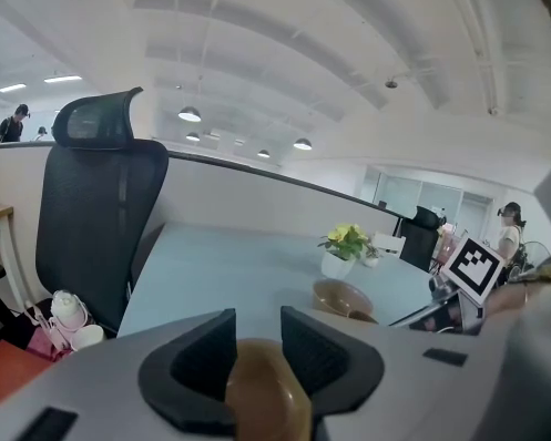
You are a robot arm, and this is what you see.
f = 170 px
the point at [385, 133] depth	3.4 m
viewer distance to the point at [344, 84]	3.1 m
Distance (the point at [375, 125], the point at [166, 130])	6.2 m
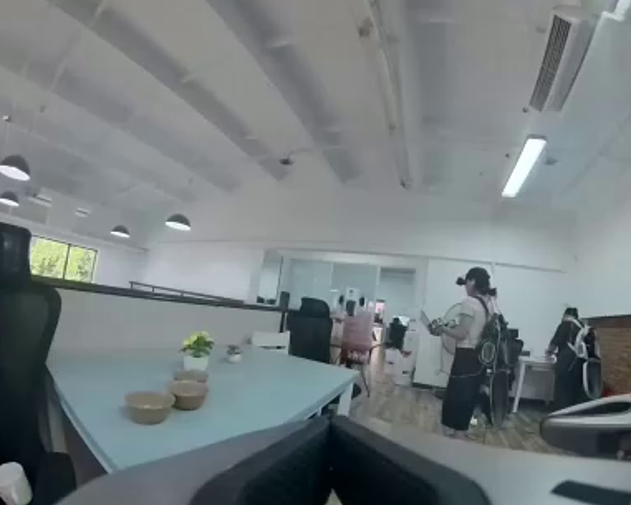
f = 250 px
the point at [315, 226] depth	4.7 m
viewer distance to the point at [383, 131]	3.3 m
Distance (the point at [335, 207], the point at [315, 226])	0.5 m
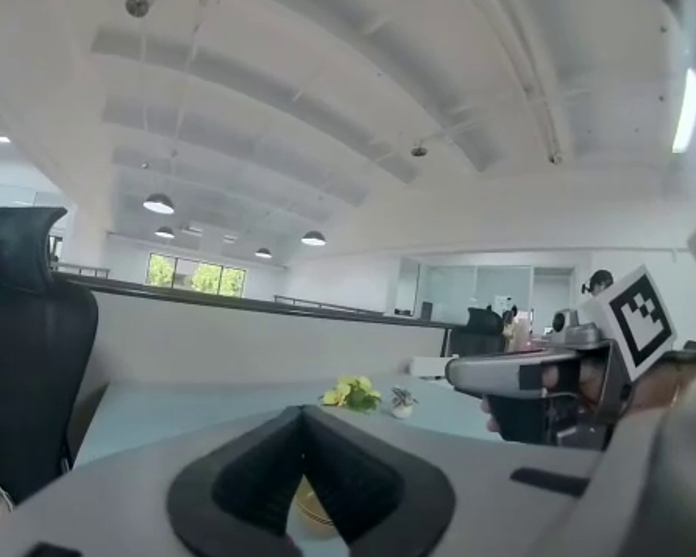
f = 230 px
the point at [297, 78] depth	2.5 m
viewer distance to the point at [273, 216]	5.5 m
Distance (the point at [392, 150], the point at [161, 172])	4.3 m
